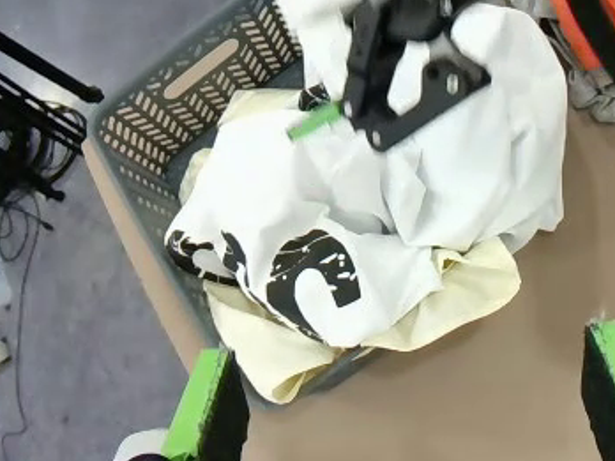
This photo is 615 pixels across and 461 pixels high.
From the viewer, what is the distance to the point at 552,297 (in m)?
0.519

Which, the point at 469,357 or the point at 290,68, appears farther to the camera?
the point at 290,68

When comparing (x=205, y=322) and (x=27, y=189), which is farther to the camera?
(x=27, y=189)

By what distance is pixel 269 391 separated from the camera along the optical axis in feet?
1.353

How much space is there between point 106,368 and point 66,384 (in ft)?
0.472

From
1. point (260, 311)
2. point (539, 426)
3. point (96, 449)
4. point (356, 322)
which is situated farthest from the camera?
point (96, 449)

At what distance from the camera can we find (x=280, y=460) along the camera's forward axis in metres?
0.554

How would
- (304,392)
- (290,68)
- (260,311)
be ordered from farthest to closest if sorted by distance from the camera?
1. (290,68)
2. (304,392)
3. (260,311)

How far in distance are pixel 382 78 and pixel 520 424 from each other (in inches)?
14.14

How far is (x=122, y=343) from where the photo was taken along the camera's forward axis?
1604mm

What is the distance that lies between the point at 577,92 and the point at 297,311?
32.9cm

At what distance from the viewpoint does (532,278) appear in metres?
0.527

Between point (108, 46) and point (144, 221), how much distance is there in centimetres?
153.7

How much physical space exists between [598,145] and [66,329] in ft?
4.919

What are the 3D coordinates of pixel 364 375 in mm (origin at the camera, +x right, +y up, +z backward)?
(48, -127, -551)

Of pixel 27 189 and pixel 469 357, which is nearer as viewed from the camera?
pixel 469 357

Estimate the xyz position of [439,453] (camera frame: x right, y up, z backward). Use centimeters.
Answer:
(10.7, -19.1, -51.6)

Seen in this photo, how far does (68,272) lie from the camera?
1.701 meters

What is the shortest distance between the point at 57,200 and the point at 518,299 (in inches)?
59.50

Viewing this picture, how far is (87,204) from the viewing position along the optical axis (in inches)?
68.32

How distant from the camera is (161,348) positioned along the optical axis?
156.9 centimetres

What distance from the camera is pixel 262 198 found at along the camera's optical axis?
1.427 feet

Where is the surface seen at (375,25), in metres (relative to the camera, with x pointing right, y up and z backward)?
(0.027, 0.084, -0.252)
